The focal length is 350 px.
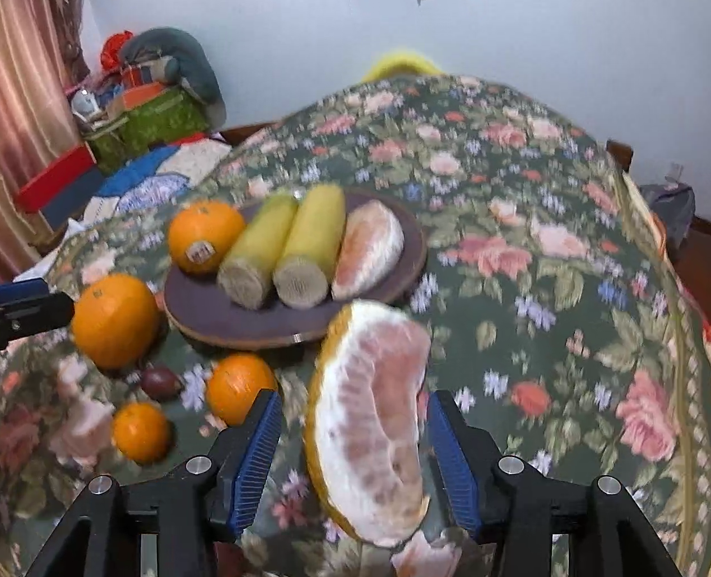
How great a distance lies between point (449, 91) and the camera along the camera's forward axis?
0.485m

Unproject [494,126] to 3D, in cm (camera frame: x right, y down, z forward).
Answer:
(19.3, -23.0, 42.0)

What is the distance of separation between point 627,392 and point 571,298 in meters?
0.074

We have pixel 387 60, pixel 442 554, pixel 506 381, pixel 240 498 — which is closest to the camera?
pixel 240 498

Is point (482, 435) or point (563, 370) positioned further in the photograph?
point (563, 370)

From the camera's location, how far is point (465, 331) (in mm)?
186

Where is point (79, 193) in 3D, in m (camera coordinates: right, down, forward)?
(-0.873, -0.325, 0.814)

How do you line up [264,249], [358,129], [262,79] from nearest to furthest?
[264,249] → [358,129] → [262,79]

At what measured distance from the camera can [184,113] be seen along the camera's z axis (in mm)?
1363

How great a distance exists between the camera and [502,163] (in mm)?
361

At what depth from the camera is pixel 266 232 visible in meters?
0.226

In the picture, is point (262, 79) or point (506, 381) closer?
point (506, 381)

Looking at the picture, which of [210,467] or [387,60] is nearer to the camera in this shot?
[210,467]

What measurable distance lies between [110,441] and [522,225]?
1.128ft

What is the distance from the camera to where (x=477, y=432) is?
88mm

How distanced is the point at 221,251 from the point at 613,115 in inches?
59.83

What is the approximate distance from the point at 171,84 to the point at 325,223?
1.621 meters

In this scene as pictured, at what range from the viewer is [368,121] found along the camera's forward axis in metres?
0.451

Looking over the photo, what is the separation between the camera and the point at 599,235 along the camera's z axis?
259mm

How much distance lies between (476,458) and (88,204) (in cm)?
119.0

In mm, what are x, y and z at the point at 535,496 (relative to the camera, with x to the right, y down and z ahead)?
(40, 45, 59)

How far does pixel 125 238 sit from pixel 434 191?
32.0 centimetres

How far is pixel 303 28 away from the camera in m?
1.121
